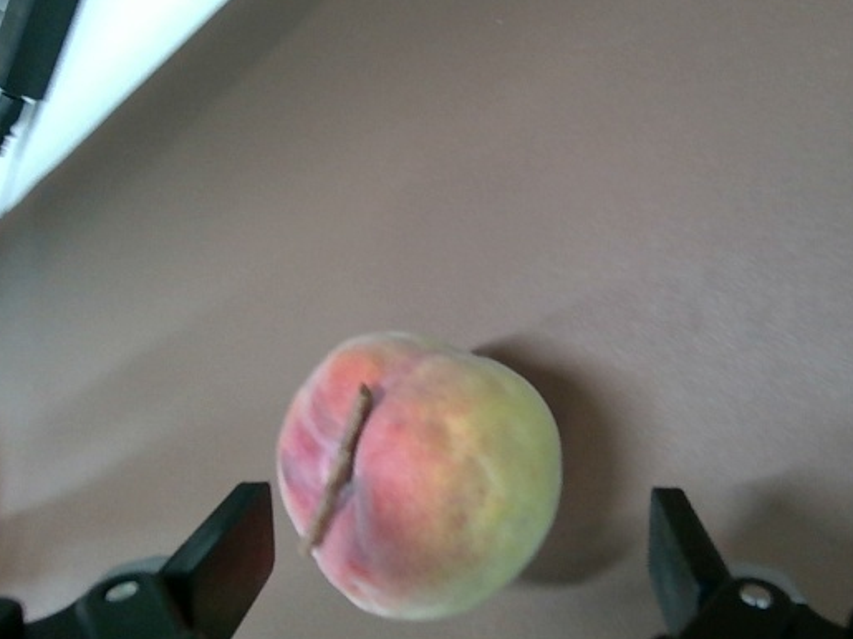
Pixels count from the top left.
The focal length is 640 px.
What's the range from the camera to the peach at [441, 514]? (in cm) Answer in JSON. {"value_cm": 15.3}
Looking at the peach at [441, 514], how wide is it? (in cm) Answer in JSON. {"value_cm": 8.0}
